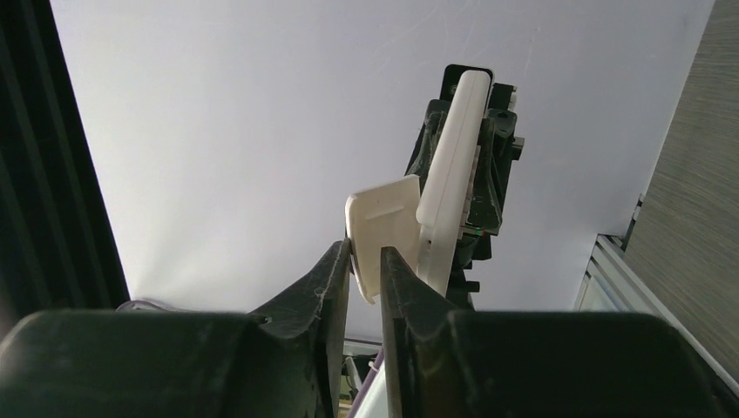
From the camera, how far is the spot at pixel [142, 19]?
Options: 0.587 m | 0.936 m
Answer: 0.587 m
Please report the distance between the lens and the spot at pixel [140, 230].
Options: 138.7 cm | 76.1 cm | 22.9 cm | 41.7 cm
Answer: 76.1 cm
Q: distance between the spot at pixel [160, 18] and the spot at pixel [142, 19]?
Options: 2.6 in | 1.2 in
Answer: 1.2 in
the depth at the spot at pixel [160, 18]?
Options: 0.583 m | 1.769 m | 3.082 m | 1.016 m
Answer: 0.583 m
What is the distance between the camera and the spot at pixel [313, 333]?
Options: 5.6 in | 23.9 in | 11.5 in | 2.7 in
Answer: 2.7 in
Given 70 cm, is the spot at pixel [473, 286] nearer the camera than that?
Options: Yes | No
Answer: Yes
